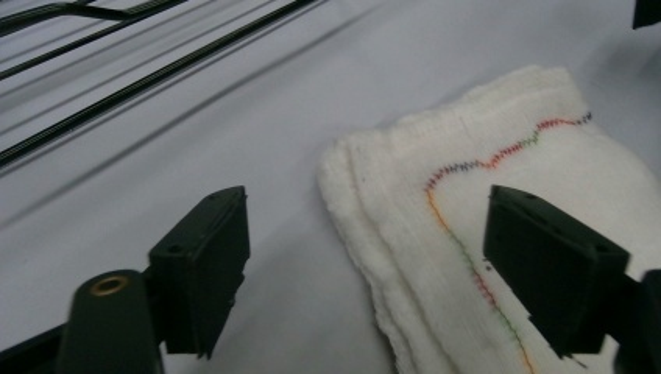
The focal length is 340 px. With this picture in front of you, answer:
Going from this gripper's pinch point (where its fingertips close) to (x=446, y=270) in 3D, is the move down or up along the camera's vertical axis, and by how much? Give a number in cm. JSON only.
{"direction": "down", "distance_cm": 2.3}

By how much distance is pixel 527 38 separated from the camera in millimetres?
205

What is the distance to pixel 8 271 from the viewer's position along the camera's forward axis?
0.116 m

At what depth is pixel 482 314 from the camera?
0.384 ft

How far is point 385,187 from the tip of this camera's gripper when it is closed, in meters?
0.028

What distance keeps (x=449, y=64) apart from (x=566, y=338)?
0.155 metres

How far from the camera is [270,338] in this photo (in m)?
0.117

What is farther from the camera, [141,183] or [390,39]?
[390,39]

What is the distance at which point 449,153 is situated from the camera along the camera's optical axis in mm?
144

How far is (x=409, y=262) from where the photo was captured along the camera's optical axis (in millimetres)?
126

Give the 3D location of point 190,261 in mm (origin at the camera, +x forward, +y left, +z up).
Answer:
(63, 26, -14)

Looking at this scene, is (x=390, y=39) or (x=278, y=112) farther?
(x=390, y=39)

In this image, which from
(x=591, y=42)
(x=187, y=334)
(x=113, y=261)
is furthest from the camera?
(x=591, y=42)

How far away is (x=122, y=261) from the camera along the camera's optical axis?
12.2cm

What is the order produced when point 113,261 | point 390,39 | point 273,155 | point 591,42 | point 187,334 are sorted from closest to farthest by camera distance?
point 187,334 → point 113,261 → point 273,155 → point 390,39 → point 591,42

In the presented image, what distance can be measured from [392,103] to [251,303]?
4.46 inches

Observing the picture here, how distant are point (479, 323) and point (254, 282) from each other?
8.1 centimetres

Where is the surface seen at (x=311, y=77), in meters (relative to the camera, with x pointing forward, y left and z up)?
(0.171, 0.010, 0.056)

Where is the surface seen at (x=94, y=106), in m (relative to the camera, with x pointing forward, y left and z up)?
(0.146, 0.103, 0.035)

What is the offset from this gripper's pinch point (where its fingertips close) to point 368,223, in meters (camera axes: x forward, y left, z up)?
(0.023, -0.006, -0.007)

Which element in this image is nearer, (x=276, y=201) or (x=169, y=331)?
(x=169, y=331)

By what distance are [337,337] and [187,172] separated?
88 mm

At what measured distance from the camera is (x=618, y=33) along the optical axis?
21.8 cm

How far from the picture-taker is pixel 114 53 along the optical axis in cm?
16.2

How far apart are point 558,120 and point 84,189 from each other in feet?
0.681

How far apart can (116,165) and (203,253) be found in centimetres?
9.7

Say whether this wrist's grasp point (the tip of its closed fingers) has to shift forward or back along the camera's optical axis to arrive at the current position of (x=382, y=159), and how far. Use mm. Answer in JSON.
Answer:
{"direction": "forward", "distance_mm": 29}
